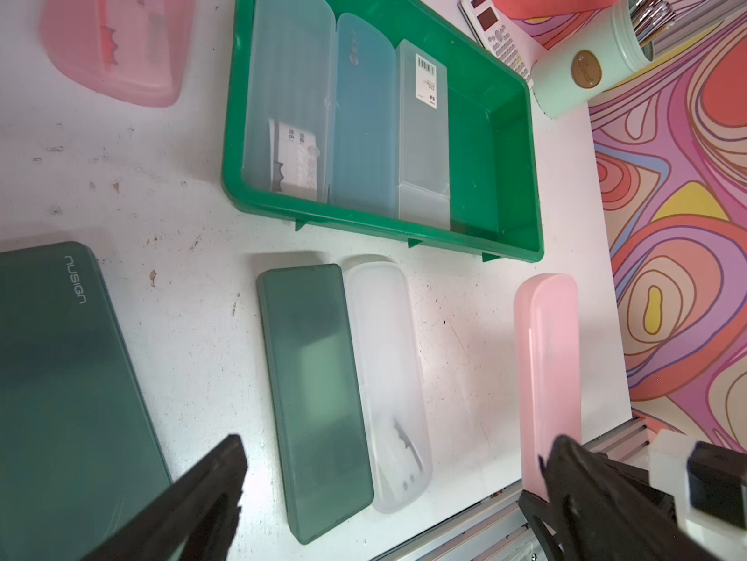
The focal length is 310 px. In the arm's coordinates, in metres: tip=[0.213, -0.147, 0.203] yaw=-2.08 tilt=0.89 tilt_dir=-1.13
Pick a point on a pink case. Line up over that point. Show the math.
Pink case: at (115, 43)
Where the gripper would land: (255, 389)
Gap right in the image ≈ -0.112 m
Gap up in the image ≈ 0.219 m
Image right, in the arm's axes = (cos(yaw), sin(yaw)) = (cos(-2.08), sin(-2.08)) = (-0.487, -0.873)
Image up, in the arm's axes = (-sin(yaw), cos(yaw)) = (0.873, -0.487)
Move = gap right × image right + gap up × image up = -0.112 × (-0.487, -0.873) + 0.219 × (0.873, -0.487) = (0.246, -0.009) m
Target = tip + move = (0.213, -0.147) + (0.246, -0.009) = (0.459, -0.156) m
Length of the move = √(0.246² + (-0.009)²) = 0.246 m
Already lined up (within 0.02 m)? 0.246 ≥ 0.02, so no
